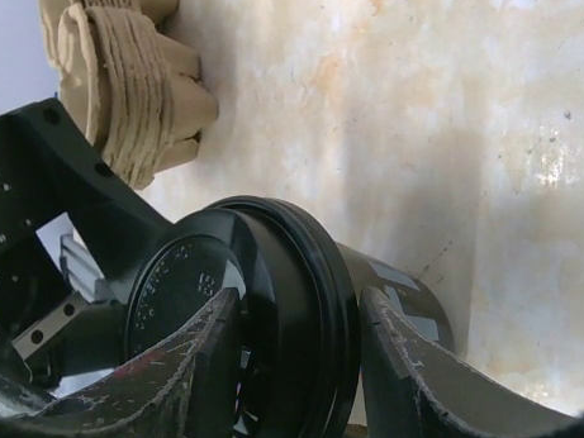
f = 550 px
[request] Range to point (6, 161) in inches? Leave out the unit.
[reply] 9.4
[request] Range to point (214, 162) in inches? Leave out the unit.
[reply] 14.9
[request] Range to point (74, 208) in inches? Leave out the unit.
[reply] 9.8
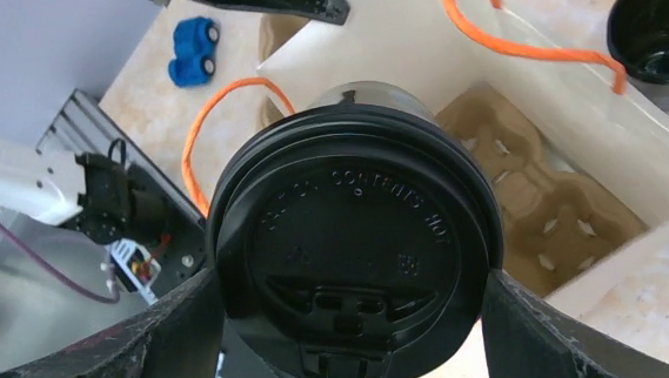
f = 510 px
[request] Range to point (355, 128) in inches? Leave out the unit.
[reply] 5.0
[request] Range to point (216, 149) in inches? Leave out the unit.
[reply] 26.6
[request] Range to point (34, 294) in inches? Leave out the unit.
[reply] 30.4
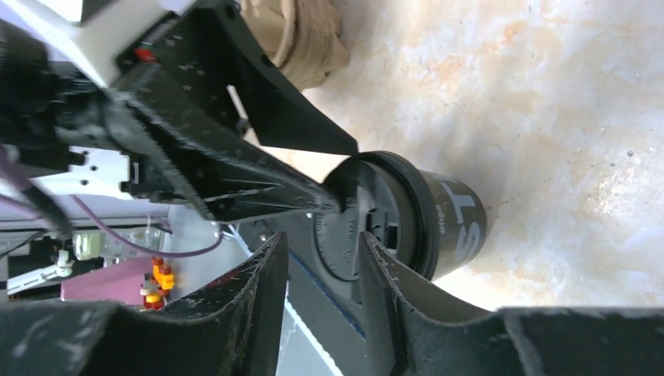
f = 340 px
[request] Range to point (242, 91) in inches? Leave out the unit.
[reply] 8.3
[request] Range to point (579, 251) in inches? Leave out the unit.
[reply] 7.6
[request] Range to point (240, 215) in inches? Leave out the unit.
[reply] 8.3
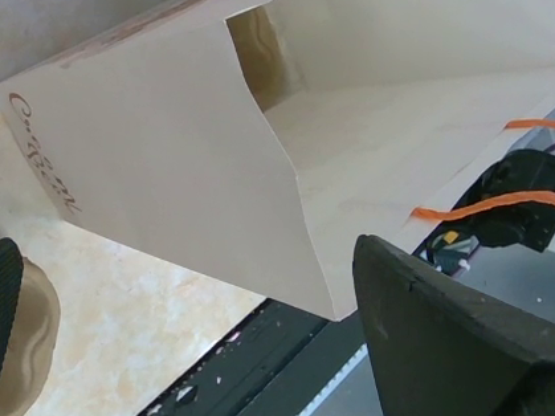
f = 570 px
[request] Range to point (266, 363) in inches? Leave out the unit.
[reply] 21.5
[request] Range to point (510, 220) in inches? Leave out the unit.
[reply] 22.7
[request] Range to point (223, 20) in inches? Leave out the unit.
[reply] 6.6
